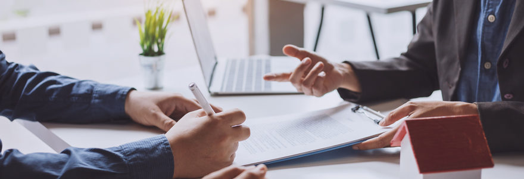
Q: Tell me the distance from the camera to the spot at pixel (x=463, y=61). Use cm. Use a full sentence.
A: The camera is separated from the spot at pixel (x=463, y=61) by 124.6 cm.
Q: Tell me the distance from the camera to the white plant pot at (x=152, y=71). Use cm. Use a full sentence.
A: The camera is separated from the white plant pot at (x=152, y=71) by 139.6 cm.
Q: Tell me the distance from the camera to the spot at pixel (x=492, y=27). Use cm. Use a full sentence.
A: The camera is separated from the spot at pixel (x=492, y=27) by 118.7 cm.
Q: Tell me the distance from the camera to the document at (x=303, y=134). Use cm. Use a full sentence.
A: The camera is separated from the document at (x=303, y=134) by 103.3 cm.
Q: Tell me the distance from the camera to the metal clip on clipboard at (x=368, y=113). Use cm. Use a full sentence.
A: The camera is separated from the metal clip on clipboard at (x=368, y=113) by 110.8 cm.
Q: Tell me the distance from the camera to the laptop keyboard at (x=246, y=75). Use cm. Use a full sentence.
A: The camera is separated from the laptop keyboard at (x=246, y=75) by 146.9 cm.
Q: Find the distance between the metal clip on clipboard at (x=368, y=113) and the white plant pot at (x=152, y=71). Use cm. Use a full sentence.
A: The actual distance between the metal clip on clipboard at (x=368, y=113) and the white plant pot at (x=152, y=71) is close to 53.4 cm.
